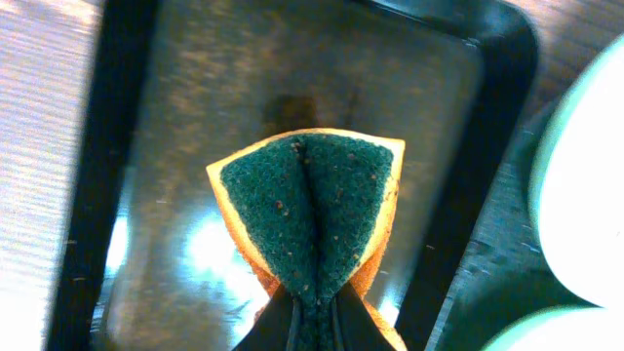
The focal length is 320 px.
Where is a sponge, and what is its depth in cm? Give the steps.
Location: (306, 186)
Endpoints: (251, 265), (396, 198)
Apparent span = √((396 - 251)² + (265 - 198)²) = 160 px
Physical span ≈ 4.3 cm
Distance = focal length · physical span / apparent span = 320 · 4.3 / 160 = 8.6 cm
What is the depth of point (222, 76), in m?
0.166
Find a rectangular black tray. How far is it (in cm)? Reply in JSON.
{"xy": [412, 69], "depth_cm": 17.5}
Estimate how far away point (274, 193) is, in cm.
8.6
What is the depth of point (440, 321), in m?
0.165
